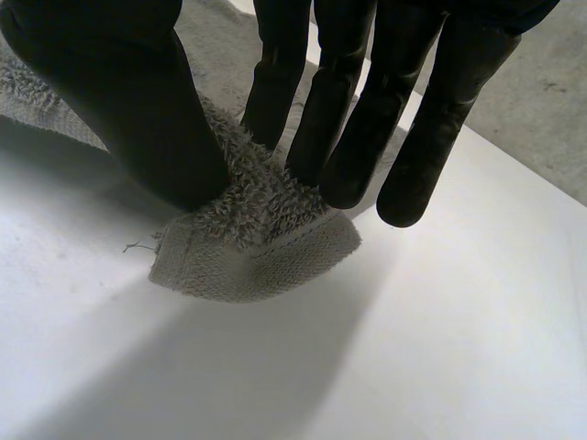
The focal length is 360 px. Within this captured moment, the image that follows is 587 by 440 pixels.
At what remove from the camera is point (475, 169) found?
473 millimetres

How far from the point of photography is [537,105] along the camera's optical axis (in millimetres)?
534

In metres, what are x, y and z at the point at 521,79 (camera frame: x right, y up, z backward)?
(0.344, 0.205, -0.532)

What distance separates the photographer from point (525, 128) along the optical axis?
1.815ft

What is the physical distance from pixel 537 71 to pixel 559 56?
2.9 cm

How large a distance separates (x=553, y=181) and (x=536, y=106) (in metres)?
0.12

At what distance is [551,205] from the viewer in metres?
0.48

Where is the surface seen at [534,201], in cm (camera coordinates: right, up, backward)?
(32.1, 2.1, -47.2)

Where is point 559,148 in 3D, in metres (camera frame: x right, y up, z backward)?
(0.406, 0.104, -0.540)

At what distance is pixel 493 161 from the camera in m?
0.52

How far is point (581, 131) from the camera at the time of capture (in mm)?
520

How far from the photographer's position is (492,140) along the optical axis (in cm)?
58.1

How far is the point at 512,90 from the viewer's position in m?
0.54

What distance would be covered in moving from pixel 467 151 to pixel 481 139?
8.3 centimetres

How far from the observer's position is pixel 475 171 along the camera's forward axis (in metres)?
0.47
